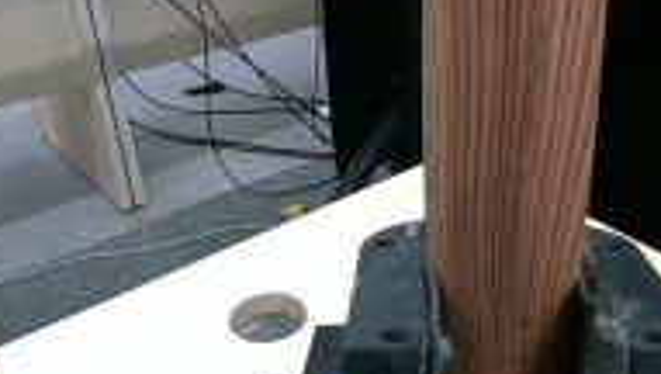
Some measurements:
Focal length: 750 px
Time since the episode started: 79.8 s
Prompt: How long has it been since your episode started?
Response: 79.8 s

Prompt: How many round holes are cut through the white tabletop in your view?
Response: I can see one round hole in the white tabletop.

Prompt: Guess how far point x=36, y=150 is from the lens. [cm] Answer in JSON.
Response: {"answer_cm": 231.4}

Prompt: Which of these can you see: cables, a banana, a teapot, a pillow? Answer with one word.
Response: Cables

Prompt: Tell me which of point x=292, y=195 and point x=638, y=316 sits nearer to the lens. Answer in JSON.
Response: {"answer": "point x=638, y=316"}

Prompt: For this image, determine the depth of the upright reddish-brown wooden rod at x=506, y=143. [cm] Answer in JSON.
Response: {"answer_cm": 7.7}

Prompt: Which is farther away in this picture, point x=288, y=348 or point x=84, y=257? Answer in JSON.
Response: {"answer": "point x=84, y=257"}

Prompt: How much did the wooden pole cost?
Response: I can't tell the pole's price from a photo.

